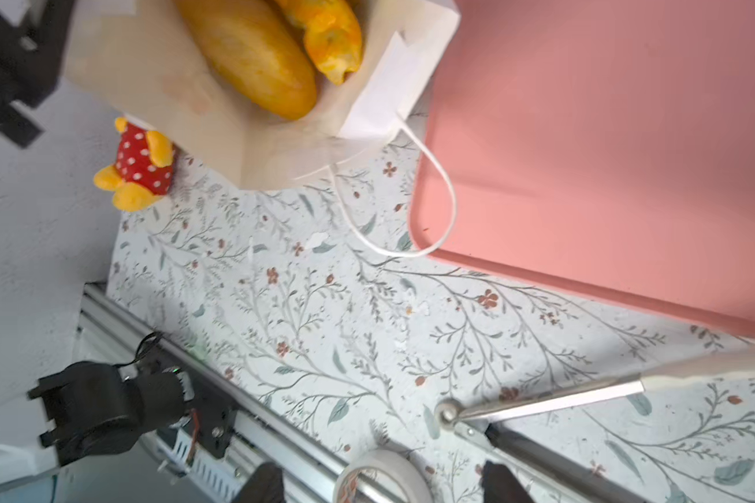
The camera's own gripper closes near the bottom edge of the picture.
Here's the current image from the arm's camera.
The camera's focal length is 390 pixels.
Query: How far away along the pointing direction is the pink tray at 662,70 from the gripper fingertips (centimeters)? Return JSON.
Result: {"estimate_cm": 22.4}
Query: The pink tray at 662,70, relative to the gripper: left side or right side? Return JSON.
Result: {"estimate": "right"}
